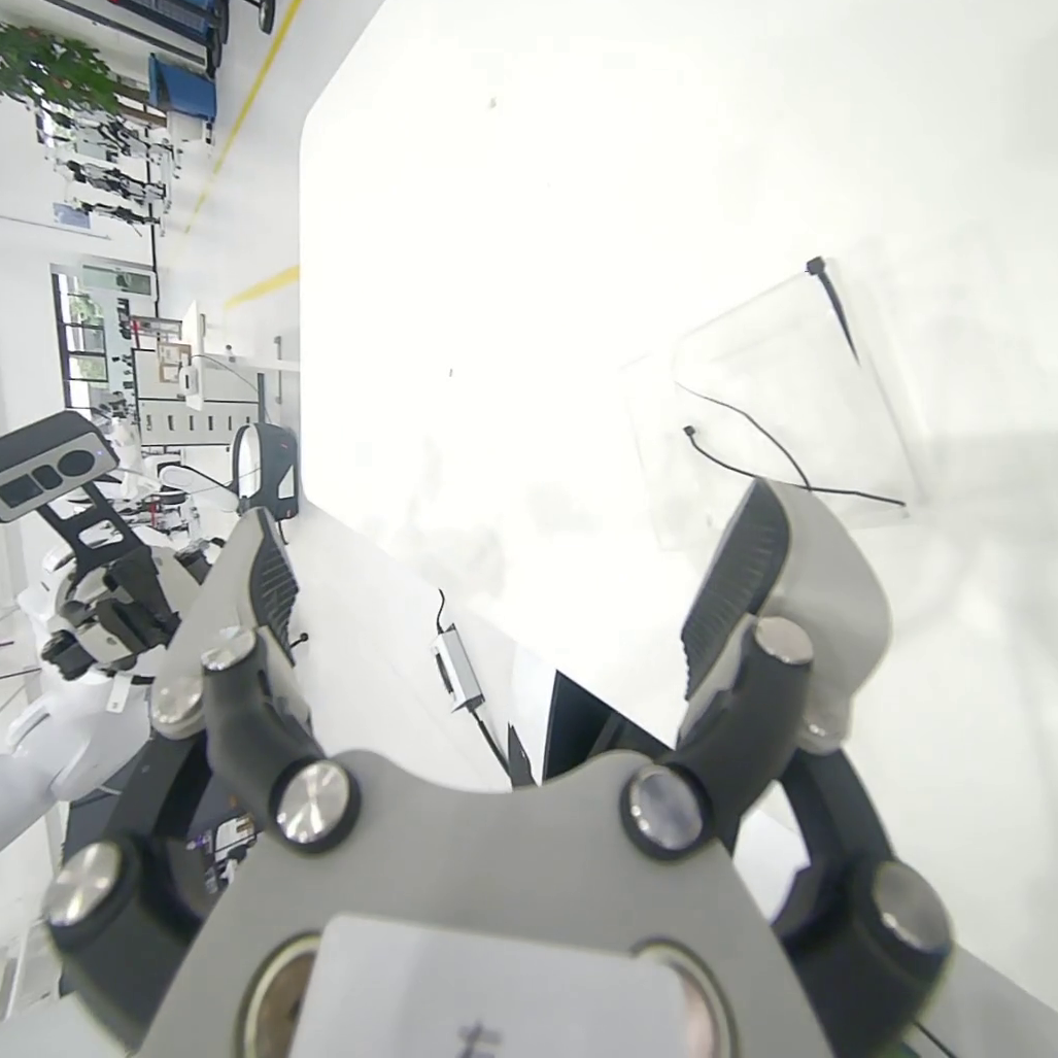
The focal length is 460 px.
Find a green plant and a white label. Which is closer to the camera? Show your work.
Green plant: at (30, 66), depth ≈ 360.2 cm
White label: at (393, 988), depth ≈ 4.5 cm
Compare the depths: 4.5 < 360.2
Closer: white label
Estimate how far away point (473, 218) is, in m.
0.381
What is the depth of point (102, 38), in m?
3.595
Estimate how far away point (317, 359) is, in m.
0.709
